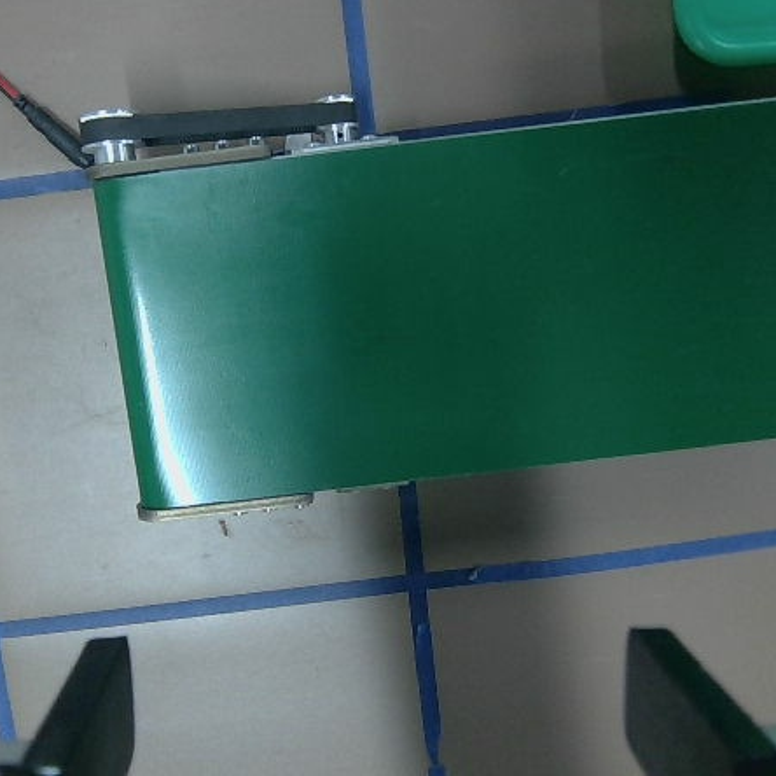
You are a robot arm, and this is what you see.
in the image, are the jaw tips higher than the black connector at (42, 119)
No.
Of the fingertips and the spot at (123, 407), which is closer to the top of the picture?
The spot at (123, 407) is closer to the top edge than the fingertips.
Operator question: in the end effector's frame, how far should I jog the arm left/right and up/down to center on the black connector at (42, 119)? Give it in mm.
The gripper should go 149 mm to the left and 150 mm up.
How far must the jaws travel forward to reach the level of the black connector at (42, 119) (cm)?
Roughly 26.7 cm ahead of the tips.
